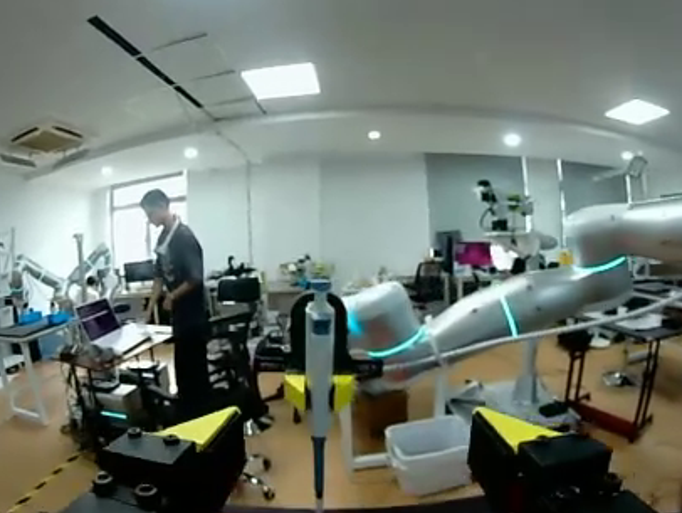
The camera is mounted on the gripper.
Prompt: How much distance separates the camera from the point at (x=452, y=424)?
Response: About 5.4 ft from the camera.

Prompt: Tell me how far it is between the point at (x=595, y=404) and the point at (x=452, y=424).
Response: About 4.6 ft apart.

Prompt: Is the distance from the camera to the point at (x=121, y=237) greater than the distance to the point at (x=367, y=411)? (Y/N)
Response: Y

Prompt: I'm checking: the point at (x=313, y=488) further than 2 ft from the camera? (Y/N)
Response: Y

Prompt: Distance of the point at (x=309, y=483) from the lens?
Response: About 5.4 ft.

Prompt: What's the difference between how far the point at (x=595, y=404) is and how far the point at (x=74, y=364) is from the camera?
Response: The point at (x=595, y=404) sits 2.1 ft further back.

